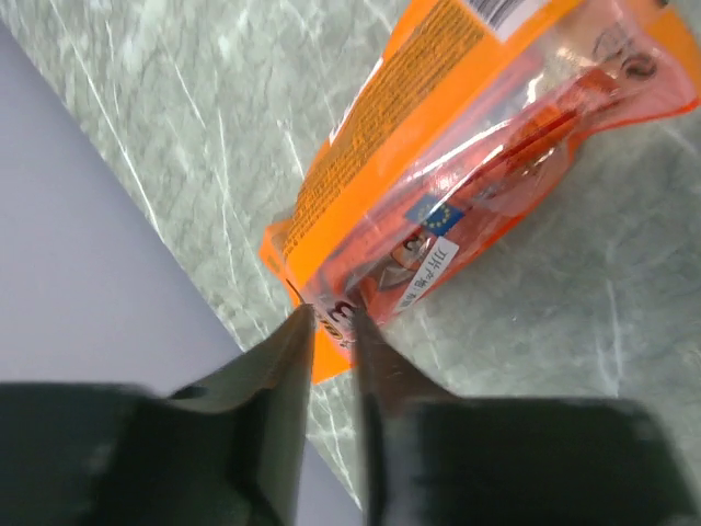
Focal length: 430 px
Guess how far the spot at pixel <590, 16> is from the lens. (in centimeters) Answer in JSON. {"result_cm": 8}
Need to know the nearer one: the spot at pixel <679, 239> or the spot at pixel <483, 96>. Answer in JSON. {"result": "spot at pixel <483, 96>"}
Report the depth value at the spot at pixel <188, 410>. (in centimeters) Answer in JSON. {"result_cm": 4}
